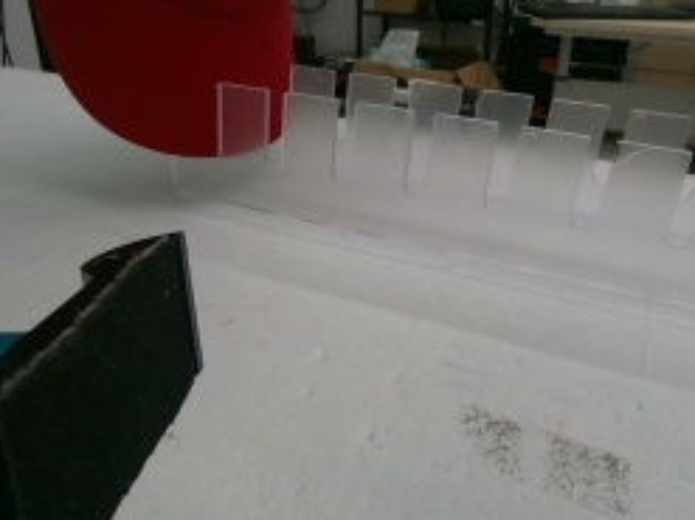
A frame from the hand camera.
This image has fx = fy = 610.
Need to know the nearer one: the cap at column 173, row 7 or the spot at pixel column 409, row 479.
the spot at pixel column 409, row 479
